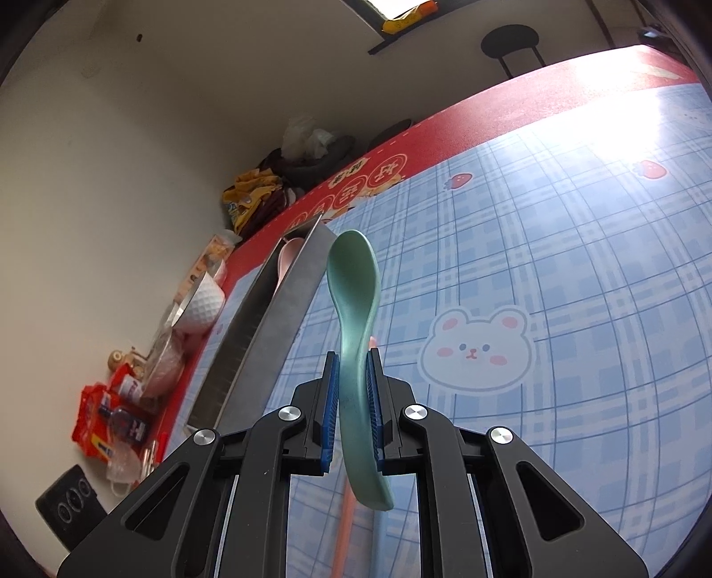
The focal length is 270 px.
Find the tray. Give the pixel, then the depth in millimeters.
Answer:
(267, 329), 240 millimeters

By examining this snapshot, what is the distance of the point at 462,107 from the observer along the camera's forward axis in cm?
32.8

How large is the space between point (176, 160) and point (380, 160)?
986 millimetres

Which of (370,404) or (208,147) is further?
(208,147)

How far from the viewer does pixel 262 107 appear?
1037 mm

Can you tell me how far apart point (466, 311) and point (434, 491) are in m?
0.119

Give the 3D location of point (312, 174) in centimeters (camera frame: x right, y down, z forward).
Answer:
(-14.6, -46.0, 96.7)

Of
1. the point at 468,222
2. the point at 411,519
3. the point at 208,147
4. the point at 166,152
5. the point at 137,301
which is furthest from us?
the point at 208,147

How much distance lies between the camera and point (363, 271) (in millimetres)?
143

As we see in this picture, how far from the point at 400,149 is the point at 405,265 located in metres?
0.263

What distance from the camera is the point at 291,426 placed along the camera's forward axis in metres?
0.073

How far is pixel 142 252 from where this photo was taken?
0.743 m

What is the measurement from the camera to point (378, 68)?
2.682 feet

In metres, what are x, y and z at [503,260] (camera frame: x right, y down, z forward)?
(0.094, -0.022, 0.150)

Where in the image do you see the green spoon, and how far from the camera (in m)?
(354, 285), 0.142 m

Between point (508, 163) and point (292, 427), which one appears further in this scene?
point (508, 163)

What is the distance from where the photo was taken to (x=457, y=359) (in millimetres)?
137

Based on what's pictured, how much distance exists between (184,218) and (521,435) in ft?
3.719

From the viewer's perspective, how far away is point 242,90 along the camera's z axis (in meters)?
0.969
